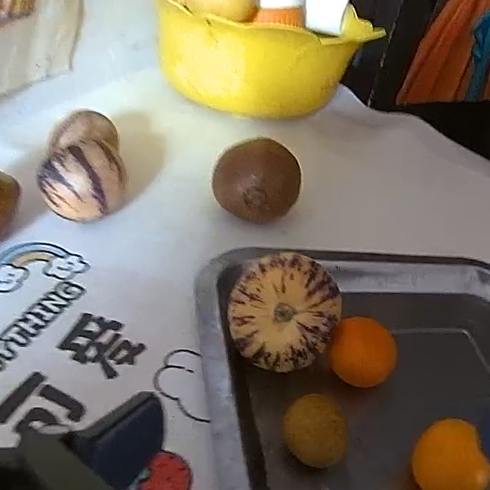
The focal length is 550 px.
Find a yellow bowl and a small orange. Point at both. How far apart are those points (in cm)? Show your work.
Yellow bowl: pixel (268, 70), depth: about 40.9 cm
Small orange: pixel (362, 349), depth: about 24.1 cm
Offset across the image: about 20.0 cm
Depth offset = 40.9 - 24.1 = 16.8 cm
Straight-line distance = sqrt(offset across the image^2 + depth offset^2) = sqrt(20.0^2 + 16.8^2) = 26.1 cm
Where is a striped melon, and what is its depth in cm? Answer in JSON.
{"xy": [80, 177], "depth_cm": 26.9}
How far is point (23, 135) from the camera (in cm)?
35.0
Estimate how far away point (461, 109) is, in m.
1.073
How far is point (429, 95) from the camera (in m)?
0.945
